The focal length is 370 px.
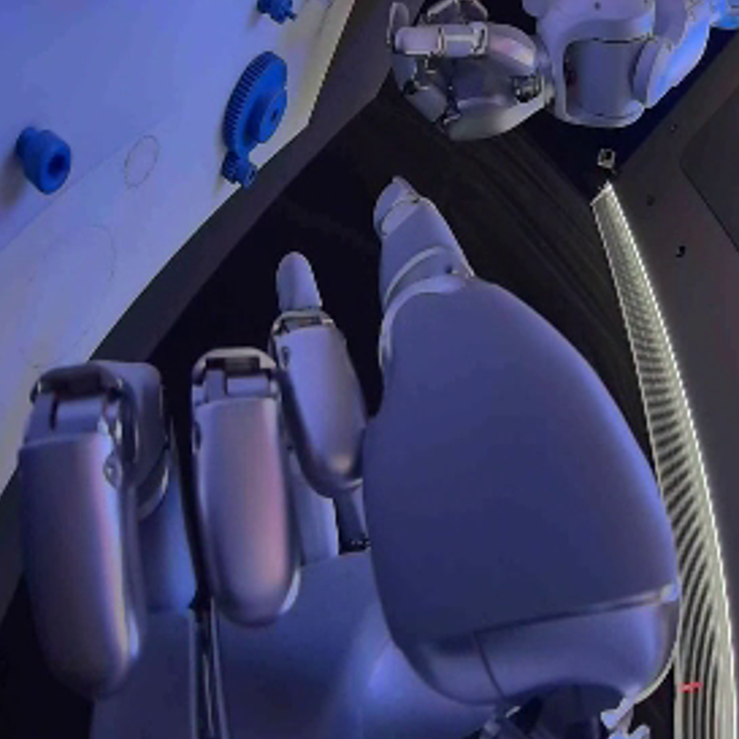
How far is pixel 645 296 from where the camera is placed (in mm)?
1723

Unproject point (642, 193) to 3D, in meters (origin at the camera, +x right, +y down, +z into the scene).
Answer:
(1.834, -0.925, 1.905)

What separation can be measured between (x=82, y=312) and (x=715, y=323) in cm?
213.6

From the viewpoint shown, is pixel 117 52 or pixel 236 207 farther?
pixel 236 207

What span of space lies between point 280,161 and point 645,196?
2.567m

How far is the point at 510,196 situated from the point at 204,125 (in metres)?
1.590

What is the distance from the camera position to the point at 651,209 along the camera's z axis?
1813 mm

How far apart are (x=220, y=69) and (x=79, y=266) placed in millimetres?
109

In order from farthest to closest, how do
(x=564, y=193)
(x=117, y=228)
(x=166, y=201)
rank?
(x=564, y=193) → (x=166, y=201) → (x=117, y=228)

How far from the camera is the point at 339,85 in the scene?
0.401 meters

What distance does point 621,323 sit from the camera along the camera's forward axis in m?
1.745

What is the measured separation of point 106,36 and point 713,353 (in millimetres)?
2084

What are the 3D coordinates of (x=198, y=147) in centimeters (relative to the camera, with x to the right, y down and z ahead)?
(-10.3, -10.3, 18.8)

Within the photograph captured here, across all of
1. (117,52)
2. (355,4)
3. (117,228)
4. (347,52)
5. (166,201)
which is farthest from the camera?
(347,52)

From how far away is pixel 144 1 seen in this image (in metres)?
0.090

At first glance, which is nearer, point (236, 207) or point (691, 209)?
point (236, 207)

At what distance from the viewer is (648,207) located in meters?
1.845

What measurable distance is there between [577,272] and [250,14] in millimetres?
1870

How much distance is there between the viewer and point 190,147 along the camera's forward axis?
181 mm

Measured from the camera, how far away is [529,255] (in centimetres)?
137.1

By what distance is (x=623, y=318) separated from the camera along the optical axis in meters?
1.810

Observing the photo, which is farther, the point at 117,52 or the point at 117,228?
the point at 117,228

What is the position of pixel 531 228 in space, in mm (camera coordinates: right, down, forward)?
(731, -505, 1493)
